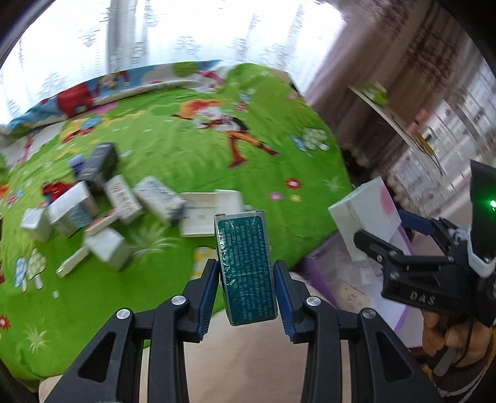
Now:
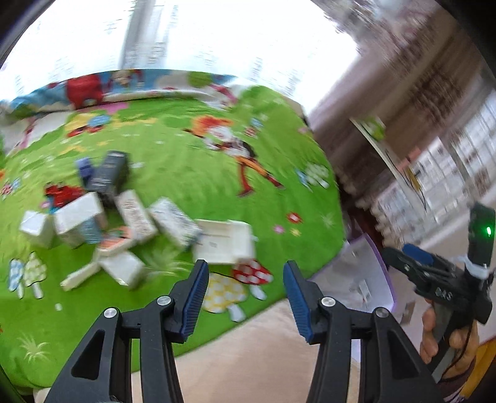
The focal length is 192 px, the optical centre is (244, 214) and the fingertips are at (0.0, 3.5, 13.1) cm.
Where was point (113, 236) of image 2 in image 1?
[100, 217]
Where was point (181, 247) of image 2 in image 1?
[165, 221]
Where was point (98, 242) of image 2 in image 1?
[85, 225]
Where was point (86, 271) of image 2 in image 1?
[77, 255]
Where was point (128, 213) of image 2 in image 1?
[115, 196]
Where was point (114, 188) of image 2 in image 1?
[101, 174]
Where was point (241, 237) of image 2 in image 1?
[230, 206]
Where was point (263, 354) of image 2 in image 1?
[262, 338]
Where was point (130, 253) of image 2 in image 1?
[112, 230]
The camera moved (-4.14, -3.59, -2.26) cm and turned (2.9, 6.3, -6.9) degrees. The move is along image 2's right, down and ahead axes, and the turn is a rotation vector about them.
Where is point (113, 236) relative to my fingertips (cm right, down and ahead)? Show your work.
In image 1: (100, 217)
Lens distortion: too large to triangulate
Estimated depth ≈ 19.8 cm
Right of the camera ≈ -16.3 cm
Down from the camera ≈ 2.7 cm
Offset = (right, down, depth) - fingertips = (-16.3, 2.7, 19.8) - (0.0, 3.5, 13.1) = (-16.3, -0.8, 6.7) cm
Between the fingers? no
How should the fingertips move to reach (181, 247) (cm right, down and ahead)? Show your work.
In image 1: (165, 221)
Lens distortion: small
With the camera's turn undone = (165, 221) rotated by (-2.9, -6.3, 6.9) degrees = (138, 220)
Disparity in x = 138 - 181 = -43 px
Pixels from centre = 138 - 244 = -106 px
Depth = (focal length × move right - pixels from centre × move ahead) / disparity = (192 × (-4.14) - (-106) × (-2.26)) / (-43) = (-794.88 - 239.56) / (-43) = -1034.44 / (-43) = 24.1 cm
Right of the camera ≈ -8.4 cm
Down from the camera ≈ 4.3 cm
Offset = (right, down, depth) - fingertips = (-8.4, 4.3, 24.1) - (0.0, 3.5, 13.1) = (-8.4, 0.8, 11.0) cm
Between the fingers? no
